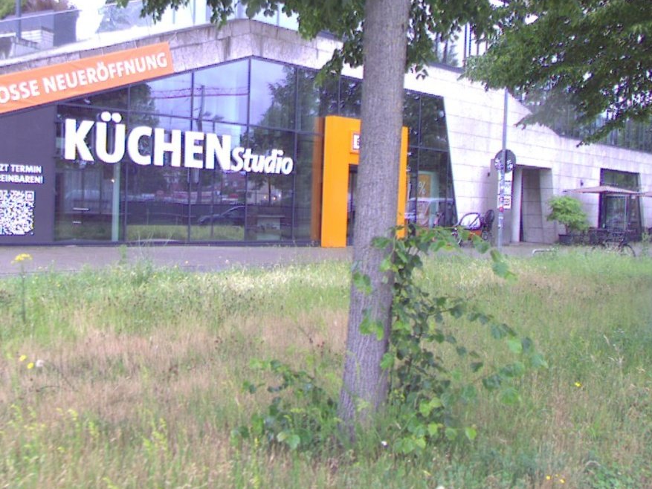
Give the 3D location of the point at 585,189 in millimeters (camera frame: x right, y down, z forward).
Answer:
(12451, -2597, 38349)

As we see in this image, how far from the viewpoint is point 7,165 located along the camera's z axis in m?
16.0

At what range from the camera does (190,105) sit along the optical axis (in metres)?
19.6

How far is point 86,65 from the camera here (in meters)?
17.3

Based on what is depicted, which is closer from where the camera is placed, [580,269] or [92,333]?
[92,333]

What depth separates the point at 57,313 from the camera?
7.04 meters

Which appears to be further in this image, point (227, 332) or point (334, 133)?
point (334, 133)

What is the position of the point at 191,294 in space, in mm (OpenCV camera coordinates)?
(-1673, 601, 9029)

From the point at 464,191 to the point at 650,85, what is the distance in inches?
618

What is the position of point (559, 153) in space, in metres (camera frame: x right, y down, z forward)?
(10.59, -4.07, 36.02)

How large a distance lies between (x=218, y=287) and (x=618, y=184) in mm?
34124

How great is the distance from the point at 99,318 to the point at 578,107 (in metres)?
10.8

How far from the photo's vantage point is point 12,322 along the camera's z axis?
6749mm

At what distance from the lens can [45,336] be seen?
6023mm

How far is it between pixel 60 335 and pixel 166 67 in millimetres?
14073

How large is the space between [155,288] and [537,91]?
8765mm

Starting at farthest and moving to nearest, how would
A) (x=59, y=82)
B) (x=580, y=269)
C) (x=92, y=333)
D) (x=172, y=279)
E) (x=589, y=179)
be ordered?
(x=589, y=179)
(x=59, y=82)
(x=580, y=269)
(x=172, y=279)
(x=92, y=333)

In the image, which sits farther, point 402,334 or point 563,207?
point 563,207

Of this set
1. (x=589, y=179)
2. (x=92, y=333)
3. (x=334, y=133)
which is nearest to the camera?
(x=92, y=333)

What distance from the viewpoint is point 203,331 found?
6.73 meters

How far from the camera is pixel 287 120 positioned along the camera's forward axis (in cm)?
4106

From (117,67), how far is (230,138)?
384 centimetres

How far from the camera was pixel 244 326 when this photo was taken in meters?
6.82
